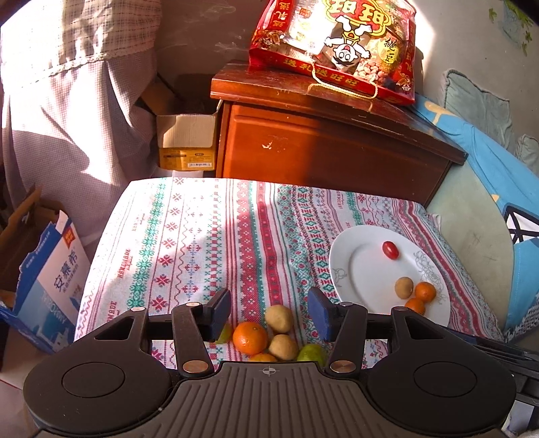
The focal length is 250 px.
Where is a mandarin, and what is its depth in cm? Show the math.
Location: (250, 338)
Opposite edges: (231, 339), (269, 339)
Size in the image = 269 - 231 = 38 px
Real size: about 3.4 cm
Depth = focal length * real size / size in the image = 250 * 3.4 / 38 = 22.4 cm
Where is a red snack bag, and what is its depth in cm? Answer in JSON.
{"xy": [337, 51], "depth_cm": 41.9}
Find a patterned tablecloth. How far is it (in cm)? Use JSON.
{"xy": [209, 236], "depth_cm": 31.6}
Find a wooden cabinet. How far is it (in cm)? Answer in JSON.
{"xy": [320, 152], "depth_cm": 39.0}
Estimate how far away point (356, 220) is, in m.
0.405
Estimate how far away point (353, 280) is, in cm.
30.3
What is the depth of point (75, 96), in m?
0.288
